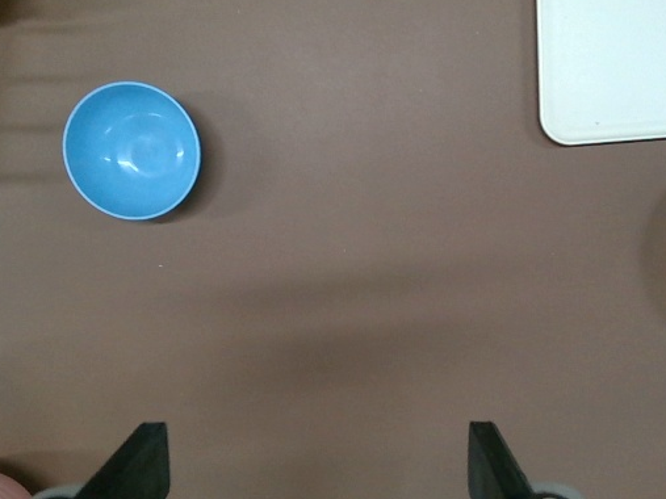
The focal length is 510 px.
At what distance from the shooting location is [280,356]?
0.580 metres

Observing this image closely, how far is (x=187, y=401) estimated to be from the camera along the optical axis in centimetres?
59.0

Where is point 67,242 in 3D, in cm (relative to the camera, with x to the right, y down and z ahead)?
(-29.1, -0.8, 56.7)

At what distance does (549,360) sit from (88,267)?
0.528 meters

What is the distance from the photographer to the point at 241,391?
587mm

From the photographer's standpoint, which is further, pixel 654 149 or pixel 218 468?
pixel 218 468

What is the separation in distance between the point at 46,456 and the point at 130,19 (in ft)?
1.645

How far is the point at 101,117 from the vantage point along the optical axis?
0.516 meters

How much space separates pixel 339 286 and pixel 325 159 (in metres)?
0.140

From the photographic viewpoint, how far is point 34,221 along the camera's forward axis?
0.564 metres

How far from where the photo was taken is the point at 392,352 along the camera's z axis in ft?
1.889

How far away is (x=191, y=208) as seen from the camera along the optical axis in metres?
0.558

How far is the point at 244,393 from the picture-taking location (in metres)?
0.587

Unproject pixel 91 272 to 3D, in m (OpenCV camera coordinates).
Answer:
(-0.267, 0.025, 0.571)

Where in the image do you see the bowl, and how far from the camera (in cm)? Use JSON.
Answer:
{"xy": [130, 150], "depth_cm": 54.1}

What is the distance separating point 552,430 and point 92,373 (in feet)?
1.750

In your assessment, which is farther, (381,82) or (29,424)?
(29,424)
